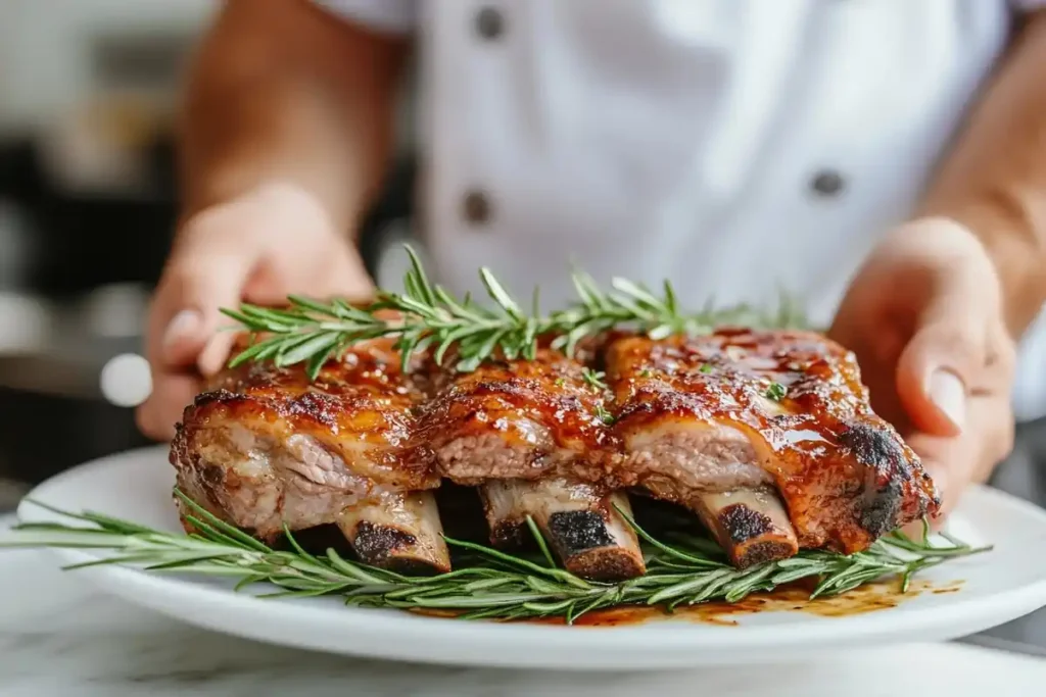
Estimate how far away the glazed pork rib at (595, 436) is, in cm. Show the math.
Opposite edges: (174, 475), (914, 455)
True size ≈ 26.2 cm
Size in pixels = √((914 - 174)² + (475 - 455)²) = 740 px
Focal length ≈ 2030 px
Depth = focal length · true size / size in pixels = 2030 · 26.2 / 740 = 71.9 cm
